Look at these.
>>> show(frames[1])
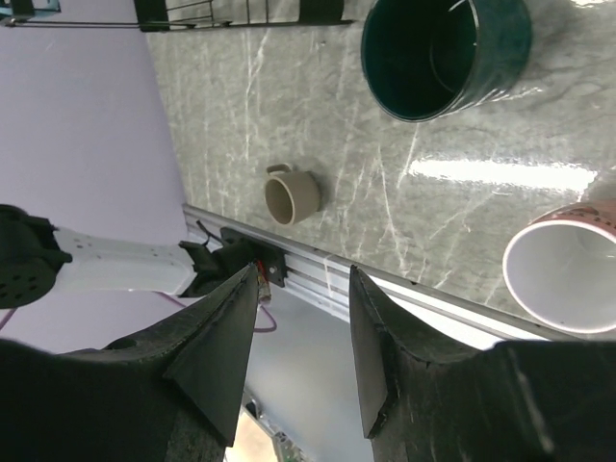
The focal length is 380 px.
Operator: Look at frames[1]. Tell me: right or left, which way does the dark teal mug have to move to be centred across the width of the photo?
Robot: left
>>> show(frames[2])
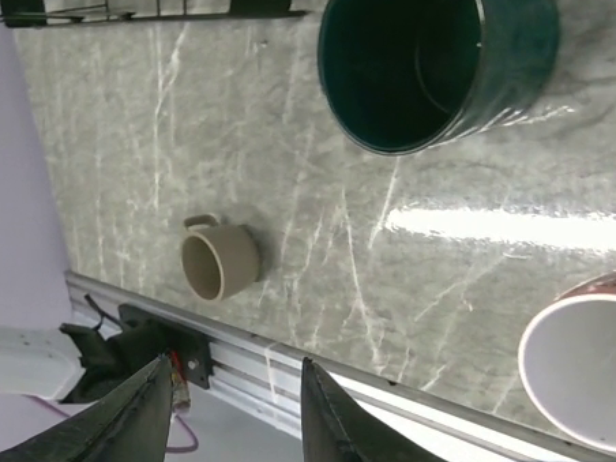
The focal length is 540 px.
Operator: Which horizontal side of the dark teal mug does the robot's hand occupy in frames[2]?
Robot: left
